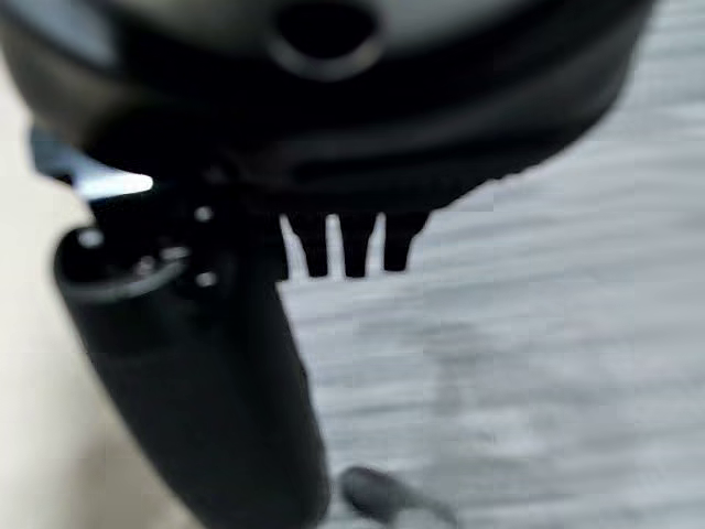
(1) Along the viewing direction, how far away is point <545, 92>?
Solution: ~4.5 cm
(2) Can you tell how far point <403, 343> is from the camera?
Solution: ~62.6 cm
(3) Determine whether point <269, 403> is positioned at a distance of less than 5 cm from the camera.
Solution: nope
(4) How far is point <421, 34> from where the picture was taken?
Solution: ~3.9 cm
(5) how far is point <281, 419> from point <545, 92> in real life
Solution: ~7.1 cm
